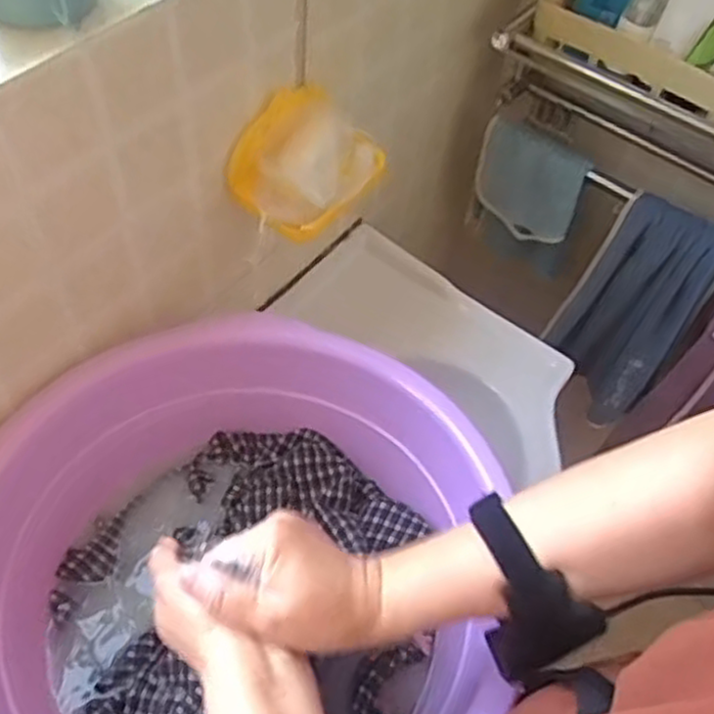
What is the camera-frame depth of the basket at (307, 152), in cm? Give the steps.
Edges: (232, 196), (331, 98)
Physical size across the line of sight ~ 12.3 cm
Size in pixels = sqrt((331 - 232)**2 + (196 - 98)**2) = 139 px
Focal length ~ 750 px
Distance = focal length * physical size / size in pixels = 750 * 12.3 / 139 = 66.4 cm
